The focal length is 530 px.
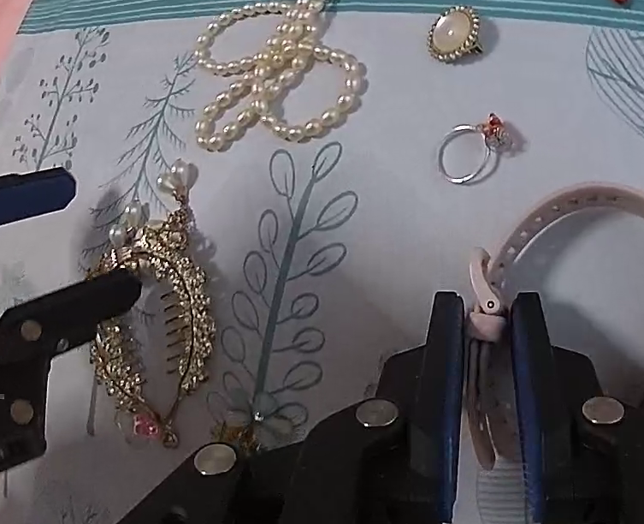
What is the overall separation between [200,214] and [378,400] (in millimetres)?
117

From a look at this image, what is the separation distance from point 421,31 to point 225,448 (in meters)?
0.14

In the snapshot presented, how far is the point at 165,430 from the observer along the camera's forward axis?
17.7 cm

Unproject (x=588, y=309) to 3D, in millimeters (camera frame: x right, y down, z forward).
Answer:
(64, 13, 116)

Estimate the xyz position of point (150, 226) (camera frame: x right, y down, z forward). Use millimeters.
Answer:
(-67, -11, 194)

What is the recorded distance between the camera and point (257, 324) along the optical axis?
0.540 ft

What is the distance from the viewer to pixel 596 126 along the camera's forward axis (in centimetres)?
12.2

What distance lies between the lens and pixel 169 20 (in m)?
0.23

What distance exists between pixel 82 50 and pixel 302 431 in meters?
0.24

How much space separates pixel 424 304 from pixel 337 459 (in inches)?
2.74

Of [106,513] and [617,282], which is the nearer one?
[617,282]

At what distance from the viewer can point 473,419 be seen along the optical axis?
0.397ft

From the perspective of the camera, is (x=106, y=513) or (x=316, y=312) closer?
(x=316, y=312)

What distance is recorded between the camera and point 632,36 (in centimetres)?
12.0

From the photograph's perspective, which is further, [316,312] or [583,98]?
[316,312]

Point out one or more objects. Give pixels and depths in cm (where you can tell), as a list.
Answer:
- pearl brooch (456,37): 14.3 cm
- looped pearl strand (276,75)
- small ring (473,152)

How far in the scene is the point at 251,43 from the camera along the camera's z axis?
0.19m

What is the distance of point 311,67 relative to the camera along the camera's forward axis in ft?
0.57
